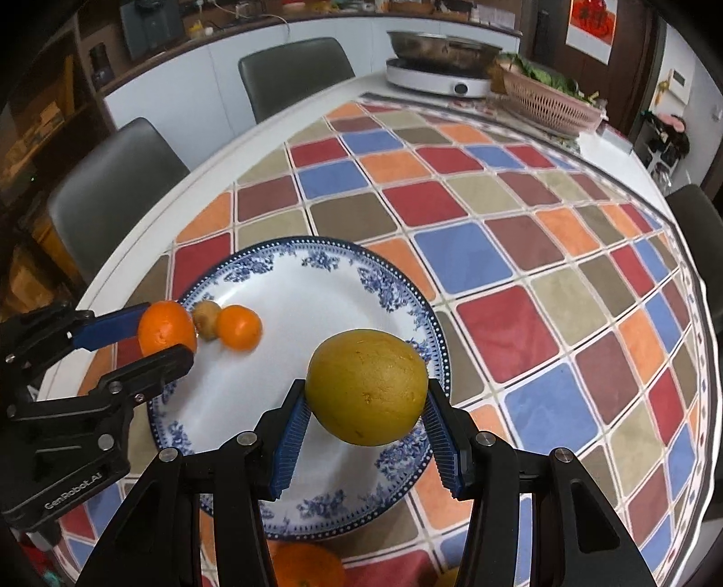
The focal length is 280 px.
The yellow-green pear is approximately 46 mm in width.
The photo places the yellow-green pear at a depth of 91 mm.
Looking at the chequered cloth and the small brown fruit, the camera sits closer to the small brown fruit.
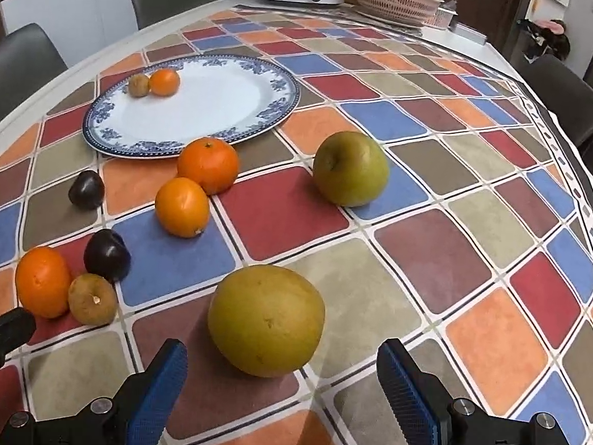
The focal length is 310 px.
The big yellow fruit is approximately 47 mm in width.
The photo places the big yellow fruit at a depth of 112 mm.
